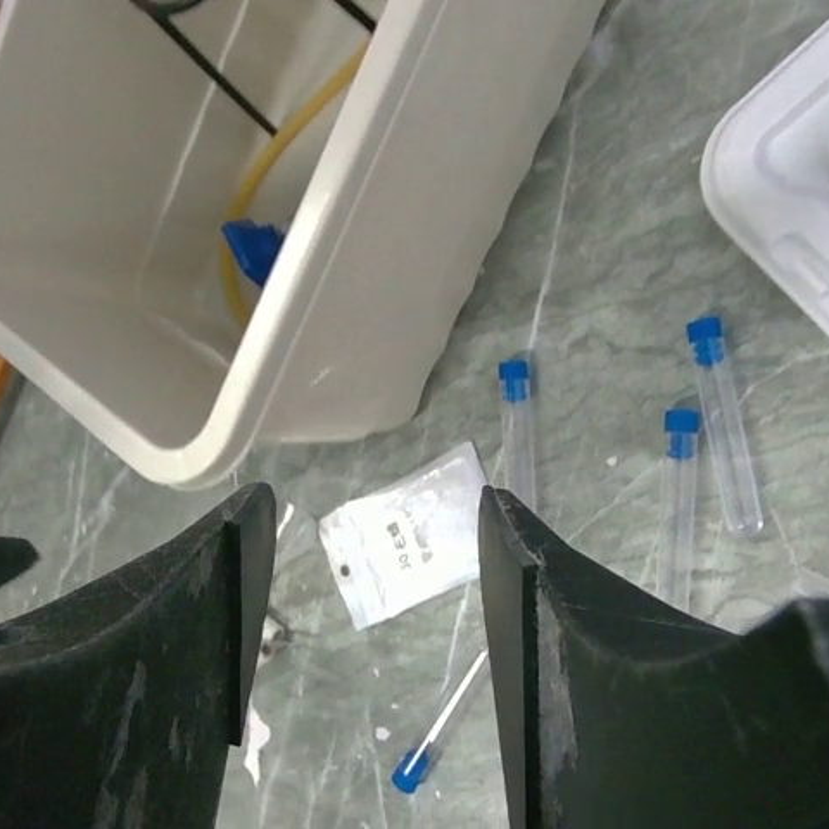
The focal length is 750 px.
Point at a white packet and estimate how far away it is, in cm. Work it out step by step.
Location: (399, 536)
Opposite edges: (391, 486), (439, 593)
Apparent span = √((439 − 391)² + (593 − 486)²) = 117 px
Actual span ≈ 5.5 cm
Depth = focal length × actual span / apparent span = 750 × 5.5 / 117 = 35.3 cm
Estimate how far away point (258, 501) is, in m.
0.14
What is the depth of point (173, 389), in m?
0.31
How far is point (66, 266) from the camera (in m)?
0.38
